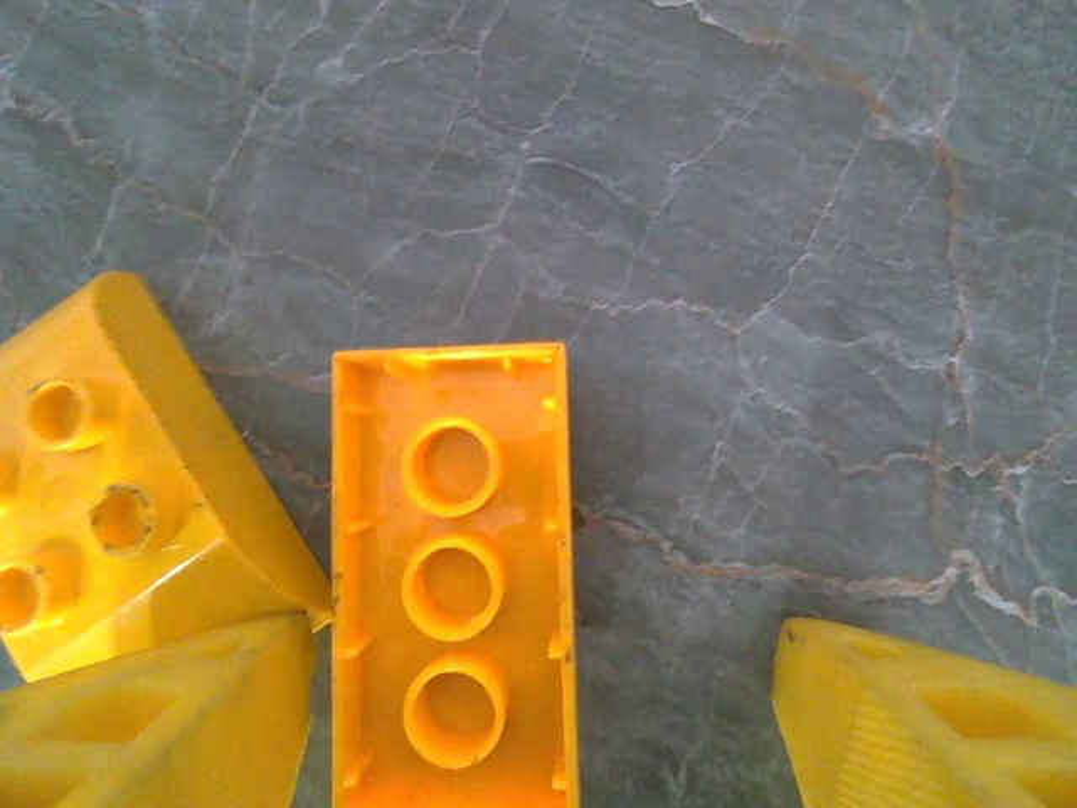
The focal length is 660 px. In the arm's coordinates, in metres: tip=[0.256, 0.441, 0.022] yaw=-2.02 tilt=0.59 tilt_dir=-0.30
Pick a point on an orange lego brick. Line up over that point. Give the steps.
Orange lego brick: at (453, 632)
Spot straight below the gripper: (548, 646)
Gap right in the image ≈ -0.012 m
Gap up in the image ≈ 0.003 m
Image right, in the arm's axes = (cos(yaw), sin(yaw)) = (cos(-2.02), sin(-2.02)) = (-0.434, -0.901)
Image up, in the arm's axes = (-sin(yaw), cos(yaw)) = (0.901, -0.434)
Move = gap right × image right + gap up × image up = -0.012 × (-0.434, -0.901) + 0.003 × (0.901, -0.434) = (0.008, 0.010) m
New position = tip + move = (0.256, 0.441) + (0.008, 0.010) = (0.264, 0.451) m
Distance to move = √(0.008² + 0.010²) = 0.013 m
Lined up before the move (within 0.02 m)? 0.013 < 0.02, so yes
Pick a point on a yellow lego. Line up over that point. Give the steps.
Yellow lego: at (118, 482)
Spot straight below the gripper: (548, 646)
Gap right in the image ≈ -0.053 m
Gap up in the image ≈ 0.022 m
Image right, in the arm's axes = (cos(yaw), sin(yaw)) = (cos(-2.02), sin(-2.02)) = (-0.434, -0.901)
Image up, in the arm's axes = (-sin(yaw), cos(yaw)) = (0.901, -0.434)
Move = gap right × image right + gap up × image up = -0.053 × (-0.434, -0.901) + 0.022 × (0.901, -0.434) = (0.043, 0.038) m
New position = tip + move = (0.256, 0.441) + (0.043, 0.038) = (0.299, 0.479) m
Distance to move = √(0.043² + 0.038²) = 0.057 m
Lined up before the move (within 0.02 m)? 0.057 ≥ 0.02, so no
